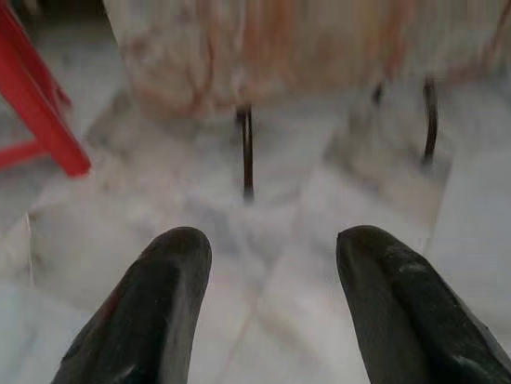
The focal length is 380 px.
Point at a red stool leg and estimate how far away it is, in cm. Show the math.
Position in the image: (12, 84)
Edge pixels: (11, 104), (36, 85)
Size in pixels = sqrt((36 - 11)^2 + (104 - 85)^2) = 31 px
Actual size: about 6.5 cm
Distance from the camera = focal length * actual size / size in pixels = 380 * 6.5 / 31 = 79.7 cm
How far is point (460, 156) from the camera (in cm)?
97.2
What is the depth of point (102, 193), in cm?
92.4
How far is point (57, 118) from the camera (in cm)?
85.7
